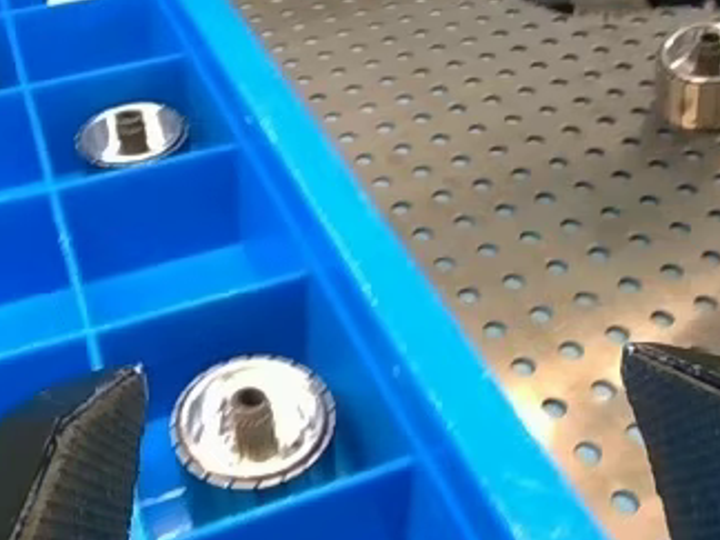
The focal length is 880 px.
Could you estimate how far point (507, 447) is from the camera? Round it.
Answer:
14 cm
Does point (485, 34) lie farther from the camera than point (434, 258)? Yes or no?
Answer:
Yes
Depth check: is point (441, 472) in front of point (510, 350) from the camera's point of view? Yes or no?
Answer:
Yes
